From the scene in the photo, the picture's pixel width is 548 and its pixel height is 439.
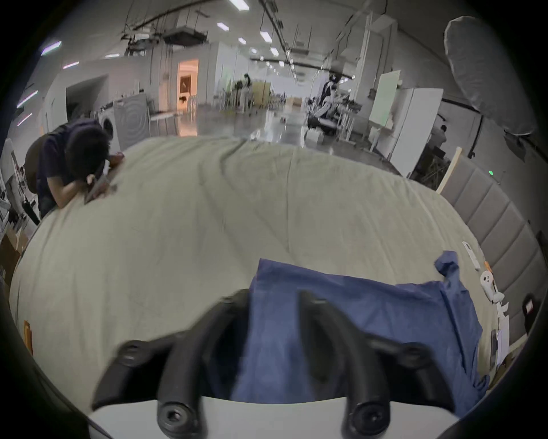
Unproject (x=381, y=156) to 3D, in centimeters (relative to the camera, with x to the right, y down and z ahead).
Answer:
(240.1, -142.7, 294.9)

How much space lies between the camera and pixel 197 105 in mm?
4897

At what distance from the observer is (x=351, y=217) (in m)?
0.36

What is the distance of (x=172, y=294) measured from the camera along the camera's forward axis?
17.6cm

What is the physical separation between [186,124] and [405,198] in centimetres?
435.9

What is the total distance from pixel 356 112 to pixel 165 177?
13.795 feet

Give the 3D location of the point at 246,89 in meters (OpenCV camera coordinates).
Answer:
(-0.968, -4.531, 4.410)

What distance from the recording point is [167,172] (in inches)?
15.87

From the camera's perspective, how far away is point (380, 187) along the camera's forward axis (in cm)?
52.6

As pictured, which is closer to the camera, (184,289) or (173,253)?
(184,289)

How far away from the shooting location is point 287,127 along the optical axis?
3.41 metres

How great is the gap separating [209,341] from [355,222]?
0.37m

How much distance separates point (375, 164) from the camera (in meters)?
2.47

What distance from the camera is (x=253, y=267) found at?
0.757 feet

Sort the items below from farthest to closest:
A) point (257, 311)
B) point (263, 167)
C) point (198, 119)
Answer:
point (198, 119) > point (263, 167) > point (257, 311)

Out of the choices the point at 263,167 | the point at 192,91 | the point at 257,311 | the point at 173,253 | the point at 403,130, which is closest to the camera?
the point at 257,311

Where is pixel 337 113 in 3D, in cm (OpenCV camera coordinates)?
(159.3, -268.8, 332.2)

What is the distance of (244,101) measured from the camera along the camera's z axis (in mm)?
4515

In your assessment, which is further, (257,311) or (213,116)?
(213,116)

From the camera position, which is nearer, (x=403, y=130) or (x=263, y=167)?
(x=263, y=167)

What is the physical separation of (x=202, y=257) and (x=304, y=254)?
0.16 metres

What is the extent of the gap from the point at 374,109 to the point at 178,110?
21.789ft

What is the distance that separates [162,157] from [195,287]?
52.9 centimetres
